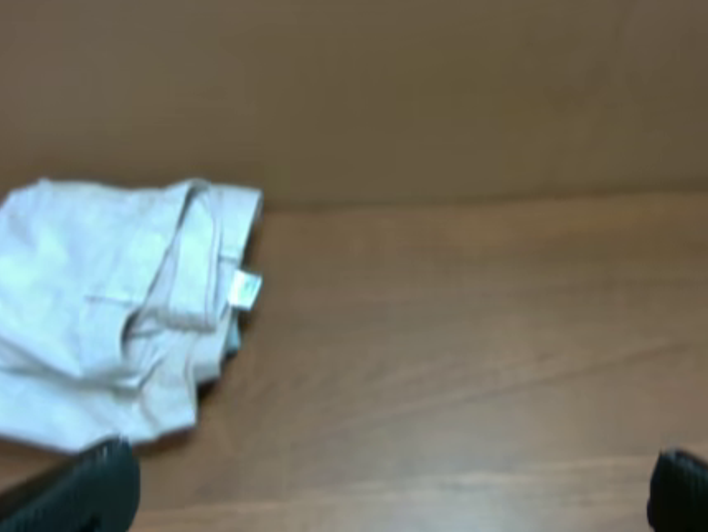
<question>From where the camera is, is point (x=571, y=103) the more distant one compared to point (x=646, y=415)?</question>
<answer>yes</answer>
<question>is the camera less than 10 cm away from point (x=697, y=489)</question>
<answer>yes</answer>
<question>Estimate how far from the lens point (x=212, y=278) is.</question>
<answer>52.6 cm</answer>
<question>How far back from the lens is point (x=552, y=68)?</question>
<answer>58.6 cm</answer>
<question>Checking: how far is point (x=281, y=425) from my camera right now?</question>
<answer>52.5 cm</answer>
